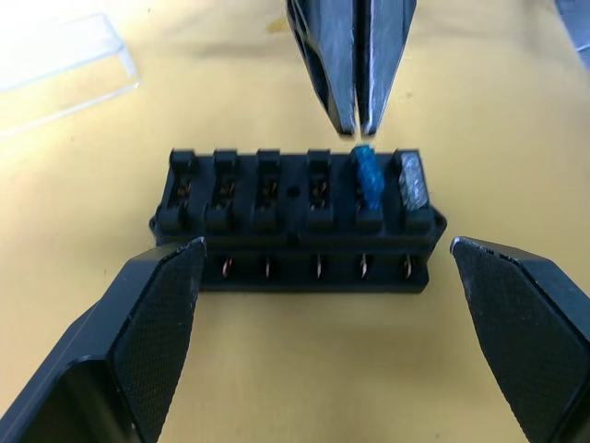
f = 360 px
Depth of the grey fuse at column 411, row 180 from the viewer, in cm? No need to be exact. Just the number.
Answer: 12
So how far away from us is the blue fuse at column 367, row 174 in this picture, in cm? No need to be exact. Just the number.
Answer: 12
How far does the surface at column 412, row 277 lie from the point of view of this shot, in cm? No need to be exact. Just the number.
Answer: 12
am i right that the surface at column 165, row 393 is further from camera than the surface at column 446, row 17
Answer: no
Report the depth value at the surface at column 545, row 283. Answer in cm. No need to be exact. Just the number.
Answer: 7
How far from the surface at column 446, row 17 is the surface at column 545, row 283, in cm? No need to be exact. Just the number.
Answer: 20
